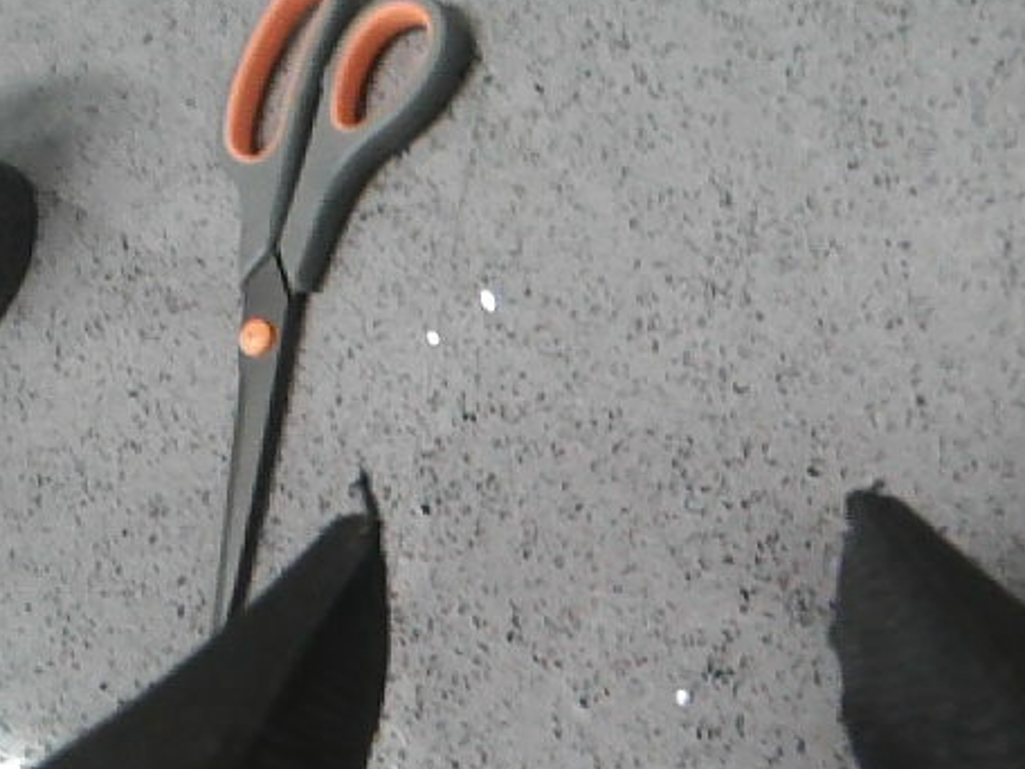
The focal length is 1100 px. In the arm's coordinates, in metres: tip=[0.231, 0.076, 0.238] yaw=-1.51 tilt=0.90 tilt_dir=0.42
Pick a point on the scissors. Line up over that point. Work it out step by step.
Scissors: at (304, 140)
Going straight down, the gripper lands at: (882, 694)
Gap right in the image ≈ -0.144 m
Gap up in the image ≈ 0.163 m
Image right, in the arm's axes = (cos(yaw), sin(yaw)) = (cos(-1.51), sin(-1.51)) = (0.061, -0.998)
Image up, in the arm's axes = (-sin(yaw), cos(yaw)) = (0.998, 0.061)
Move = gap right * image right + gap up * image up = -0.144 * (0.061, -0.998) + 0.163 * (0.998, 0.061) = (0.154, 0.154) m
Target = tip + move = (0.231, 0.076) + (0.154, 0.154) = (0.385, 0.230) m
Length of the move = sqrt(0.154^2 + 0.154^2) = 0.218 m
Already lined up (within 0.02 m)? 0.218 >= 0.02, so no
